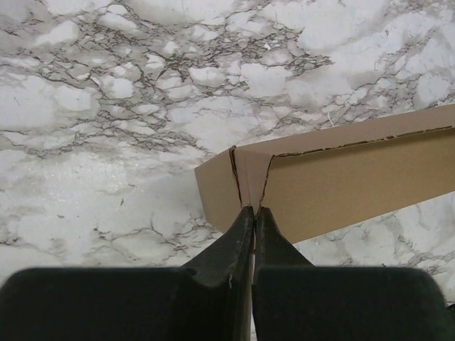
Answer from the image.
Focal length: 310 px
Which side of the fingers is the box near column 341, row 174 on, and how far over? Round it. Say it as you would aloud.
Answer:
Right two inches
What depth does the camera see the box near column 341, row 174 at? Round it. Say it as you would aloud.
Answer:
Eight inches
